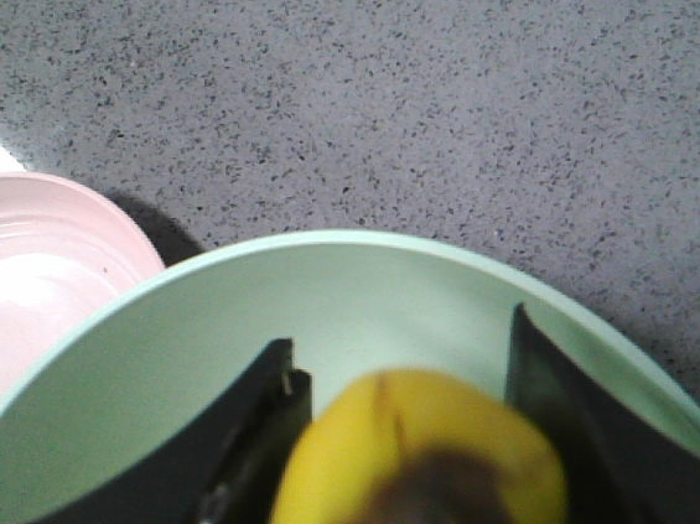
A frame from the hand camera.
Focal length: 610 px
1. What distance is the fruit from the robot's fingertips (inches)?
1.6 inches
